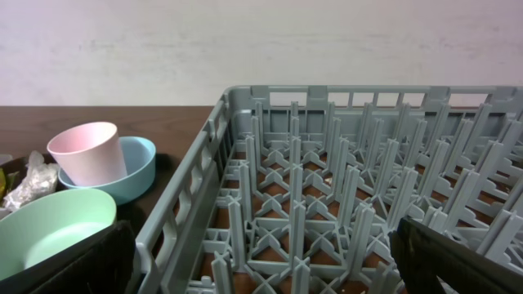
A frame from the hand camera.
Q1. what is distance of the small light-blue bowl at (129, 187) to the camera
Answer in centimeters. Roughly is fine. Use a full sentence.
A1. The camera is separated from the small light-blue bowl by 34 cm.

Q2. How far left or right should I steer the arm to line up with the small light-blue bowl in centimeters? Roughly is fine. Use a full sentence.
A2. The TCP must translate sideways to align with the small light-blue bowl, by 17 cm to the left.

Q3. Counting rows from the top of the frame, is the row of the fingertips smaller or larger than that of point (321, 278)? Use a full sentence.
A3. The row number is smaller for the fingertips.

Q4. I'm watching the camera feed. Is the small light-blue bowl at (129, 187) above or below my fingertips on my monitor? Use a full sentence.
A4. In the frame, the small light-blue bowl at (129, 187) is above the fingertips.

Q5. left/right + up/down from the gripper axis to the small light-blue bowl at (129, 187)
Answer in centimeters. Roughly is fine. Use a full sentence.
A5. To line the gripper up with the small light-blue bowl at (129, 187) in its own frame, it should move 17 cm to the left and 12 cm down.

